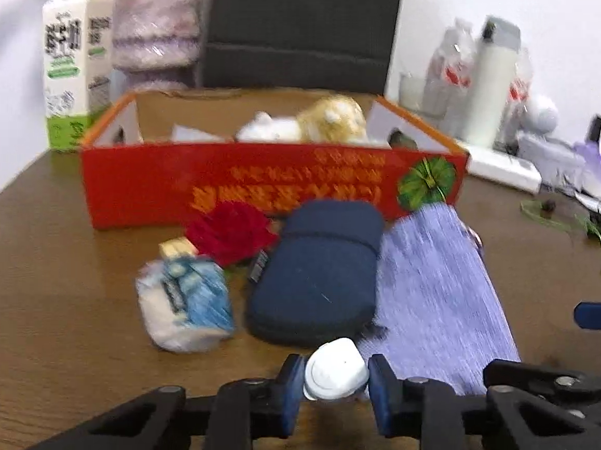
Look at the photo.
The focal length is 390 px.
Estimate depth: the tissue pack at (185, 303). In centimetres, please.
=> The camera is 19.8 cm from the tissue pack at (185, 303).
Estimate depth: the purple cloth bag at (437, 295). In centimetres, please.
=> The camera is 24.0 cm from the purple cloth bag at (437, 295).
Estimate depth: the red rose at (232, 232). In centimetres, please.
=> The camera is 24.5 cm from the red rose at (232, 232).
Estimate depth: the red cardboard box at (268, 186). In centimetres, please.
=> The camera is 29.1 cm from the red cardboard box at (268, 186).
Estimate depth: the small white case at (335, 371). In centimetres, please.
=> The camera is 13.7 cm from the small white case at (335, 371).
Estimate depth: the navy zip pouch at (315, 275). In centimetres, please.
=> The camera is 21.5 cm from the navy zip pouch at (315, 275).
